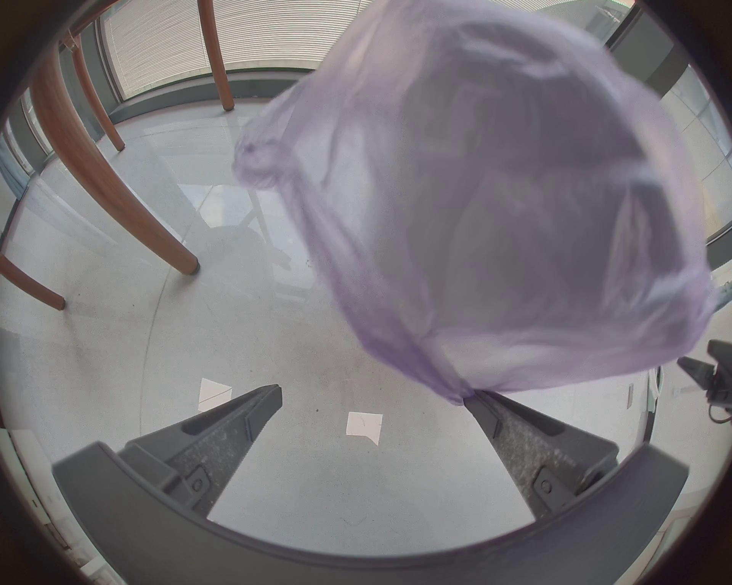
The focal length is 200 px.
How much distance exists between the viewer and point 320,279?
266mm

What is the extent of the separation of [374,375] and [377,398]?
0.102ft

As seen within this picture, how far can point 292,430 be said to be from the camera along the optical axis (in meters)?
0.21

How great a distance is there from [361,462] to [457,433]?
0.470 feet

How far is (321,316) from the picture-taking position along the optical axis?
0.26m

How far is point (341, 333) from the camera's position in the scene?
10.01 inches

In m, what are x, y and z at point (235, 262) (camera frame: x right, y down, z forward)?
(-0.189, -0.045, 0.253)

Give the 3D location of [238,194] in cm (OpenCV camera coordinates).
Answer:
(-21.4, -16.8, 27.7)

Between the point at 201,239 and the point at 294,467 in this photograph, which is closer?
the point at 294,467

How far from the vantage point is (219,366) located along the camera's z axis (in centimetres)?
21.2

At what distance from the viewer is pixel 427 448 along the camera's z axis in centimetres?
22.8

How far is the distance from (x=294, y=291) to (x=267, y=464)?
0.761ft

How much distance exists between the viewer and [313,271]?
268 millimetres

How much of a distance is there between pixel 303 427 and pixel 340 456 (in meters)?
0.06

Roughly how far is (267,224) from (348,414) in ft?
0.96

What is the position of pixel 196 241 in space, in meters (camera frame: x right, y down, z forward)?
(-0.268, -0.082, 0.249)

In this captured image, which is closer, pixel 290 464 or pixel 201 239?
pixel 290 464

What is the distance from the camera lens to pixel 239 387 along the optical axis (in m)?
0.21

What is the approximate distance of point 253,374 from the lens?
218 mm

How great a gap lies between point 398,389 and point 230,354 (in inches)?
8.93
